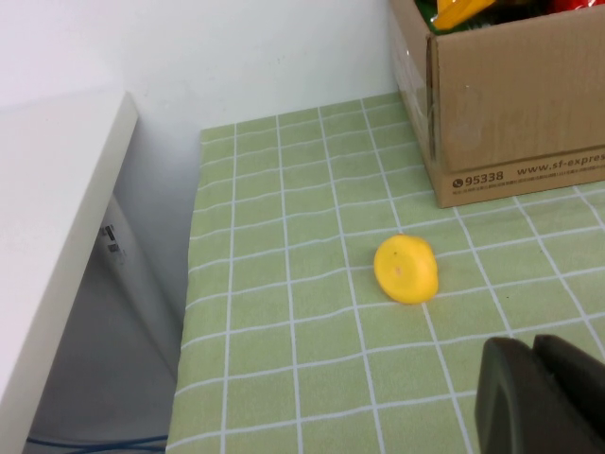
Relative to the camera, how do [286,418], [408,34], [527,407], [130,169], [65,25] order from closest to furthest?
[527,407]
[286,418]
[408,34]
[65,25]
[130,169]

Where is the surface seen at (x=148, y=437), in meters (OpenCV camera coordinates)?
(-0.259, 0.350, 0.992)

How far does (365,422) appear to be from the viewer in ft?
1.17

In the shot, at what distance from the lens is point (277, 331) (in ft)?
1.42

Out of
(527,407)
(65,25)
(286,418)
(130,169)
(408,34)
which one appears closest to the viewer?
(527,407)

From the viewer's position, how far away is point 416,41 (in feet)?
1.49

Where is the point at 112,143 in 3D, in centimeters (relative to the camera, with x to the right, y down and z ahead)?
(-19.7, -9.7, 60.6)

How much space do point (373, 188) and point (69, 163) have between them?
0.984 ft

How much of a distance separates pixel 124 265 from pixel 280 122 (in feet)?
0.85

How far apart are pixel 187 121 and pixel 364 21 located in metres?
0.24

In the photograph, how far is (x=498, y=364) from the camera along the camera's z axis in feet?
0.33

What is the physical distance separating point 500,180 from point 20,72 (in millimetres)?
535

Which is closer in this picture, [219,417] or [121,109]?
[219,417]

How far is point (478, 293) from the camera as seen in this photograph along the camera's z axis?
1.366 feet

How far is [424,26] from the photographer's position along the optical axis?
414mm

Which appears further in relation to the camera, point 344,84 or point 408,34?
point 344,84

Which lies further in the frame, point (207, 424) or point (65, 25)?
point (65, 25)

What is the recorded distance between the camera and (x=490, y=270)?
431mm

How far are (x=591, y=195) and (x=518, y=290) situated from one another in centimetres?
12.6

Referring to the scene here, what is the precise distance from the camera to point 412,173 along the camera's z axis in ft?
1.81

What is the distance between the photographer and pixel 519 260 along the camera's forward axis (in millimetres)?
434

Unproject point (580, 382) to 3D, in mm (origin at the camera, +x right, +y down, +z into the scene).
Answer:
(45, 24, 92)

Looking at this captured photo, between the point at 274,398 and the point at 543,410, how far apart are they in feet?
1.04
